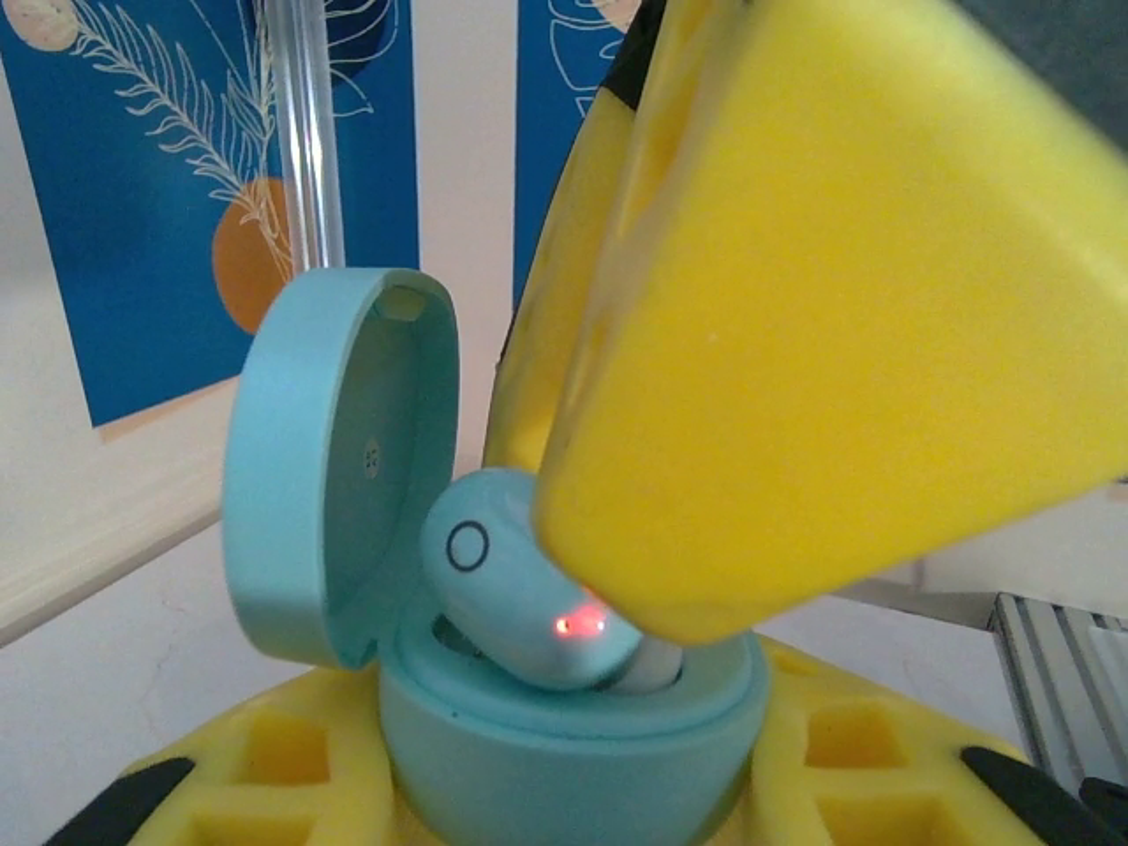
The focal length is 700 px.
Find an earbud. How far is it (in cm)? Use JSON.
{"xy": [534, 621], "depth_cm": 5.3}
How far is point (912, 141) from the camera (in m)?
0.03
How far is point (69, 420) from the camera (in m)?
0.56
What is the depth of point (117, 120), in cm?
54.9
